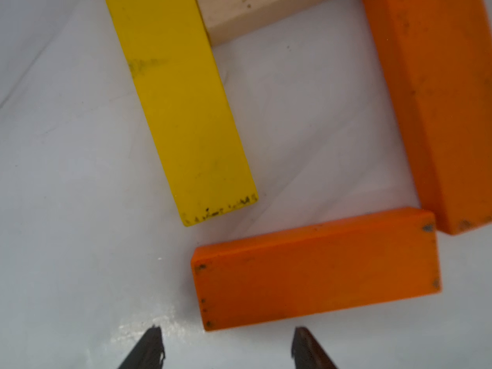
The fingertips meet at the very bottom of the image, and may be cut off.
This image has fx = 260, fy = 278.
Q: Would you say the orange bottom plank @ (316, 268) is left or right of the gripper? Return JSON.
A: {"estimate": "right"}
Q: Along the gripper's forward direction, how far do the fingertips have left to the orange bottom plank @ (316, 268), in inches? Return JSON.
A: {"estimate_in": 0.6}
